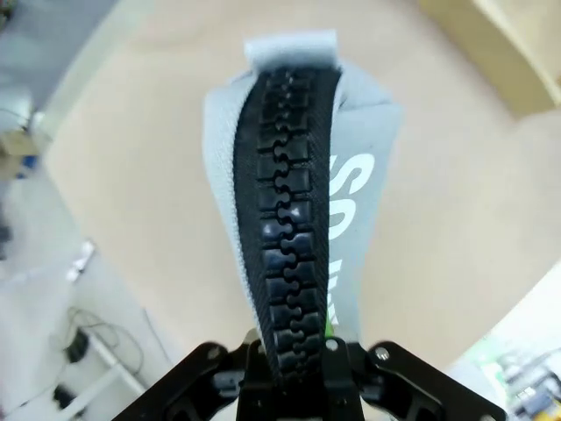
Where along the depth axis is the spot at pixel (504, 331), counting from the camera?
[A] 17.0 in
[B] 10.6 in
A

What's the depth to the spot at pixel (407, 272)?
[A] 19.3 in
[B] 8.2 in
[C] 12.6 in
C

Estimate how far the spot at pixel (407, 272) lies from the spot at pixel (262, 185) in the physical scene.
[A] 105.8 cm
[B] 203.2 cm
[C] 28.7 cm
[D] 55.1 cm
C

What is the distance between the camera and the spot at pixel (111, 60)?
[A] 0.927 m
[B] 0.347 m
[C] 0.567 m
B

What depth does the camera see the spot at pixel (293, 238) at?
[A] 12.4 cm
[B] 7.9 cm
B

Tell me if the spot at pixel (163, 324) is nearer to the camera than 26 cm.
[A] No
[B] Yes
A

